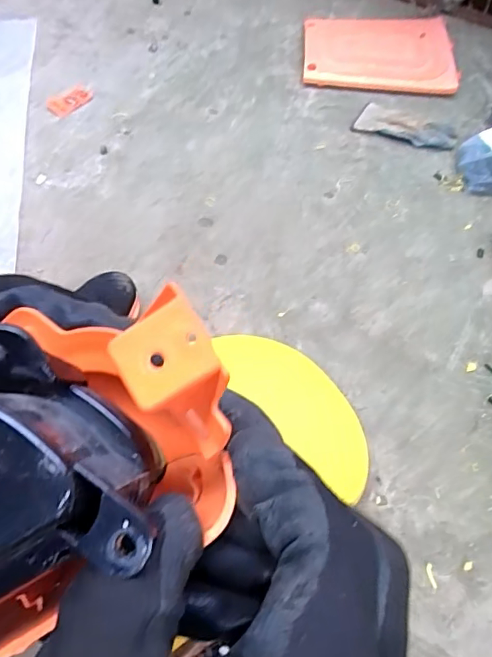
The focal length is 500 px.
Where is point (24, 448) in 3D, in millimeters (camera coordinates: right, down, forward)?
(-55, 29, 122)

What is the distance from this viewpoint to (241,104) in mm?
1075

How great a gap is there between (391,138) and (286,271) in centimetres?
39.3

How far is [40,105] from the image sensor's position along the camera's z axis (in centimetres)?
104.2

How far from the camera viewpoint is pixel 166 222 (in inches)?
37.65

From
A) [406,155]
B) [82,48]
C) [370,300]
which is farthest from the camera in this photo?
[82,48]

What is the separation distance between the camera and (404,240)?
34.51 inches

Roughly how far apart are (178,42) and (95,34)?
201 mm

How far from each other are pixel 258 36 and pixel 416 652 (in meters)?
1.248

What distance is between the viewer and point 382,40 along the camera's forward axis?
1.136 meters

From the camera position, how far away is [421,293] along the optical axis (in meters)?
0.822

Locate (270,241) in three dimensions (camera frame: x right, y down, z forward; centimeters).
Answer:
(4.3, -15.3, 87.6)

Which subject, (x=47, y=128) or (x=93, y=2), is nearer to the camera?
(x=47, y=128)

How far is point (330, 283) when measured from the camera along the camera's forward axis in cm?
84.4

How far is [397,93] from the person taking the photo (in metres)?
1.078

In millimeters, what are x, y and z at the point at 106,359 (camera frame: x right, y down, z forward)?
(-46, 10, 166)

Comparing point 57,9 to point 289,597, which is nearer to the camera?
point 289,597

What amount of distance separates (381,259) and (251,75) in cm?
57.0

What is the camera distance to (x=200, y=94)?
3.568 ft

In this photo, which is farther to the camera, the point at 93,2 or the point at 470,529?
the point at 93,2

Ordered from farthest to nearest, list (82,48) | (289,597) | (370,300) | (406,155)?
(82,48) > (406,155) > (370,300) > (289,597)

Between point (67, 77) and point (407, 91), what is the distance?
74.5cm

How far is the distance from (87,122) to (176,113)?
0.187 metres
